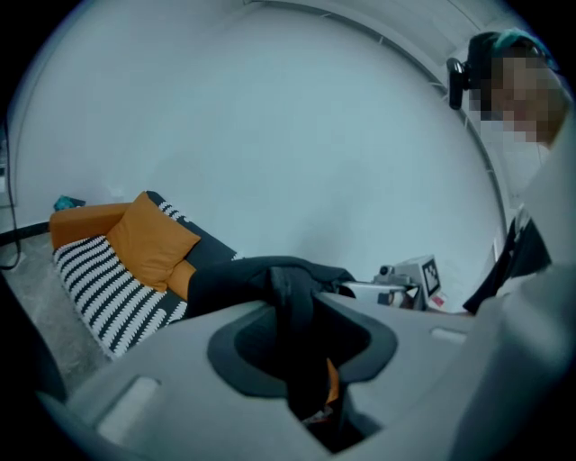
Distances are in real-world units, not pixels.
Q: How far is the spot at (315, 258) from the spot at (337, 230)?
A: 21.4cm
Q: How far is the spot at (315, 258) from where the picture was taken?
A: 80.1cm
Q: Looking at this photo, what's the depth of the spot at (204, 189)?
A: 72.5cm
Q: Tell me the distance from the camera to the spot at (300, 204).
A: 74.5cm
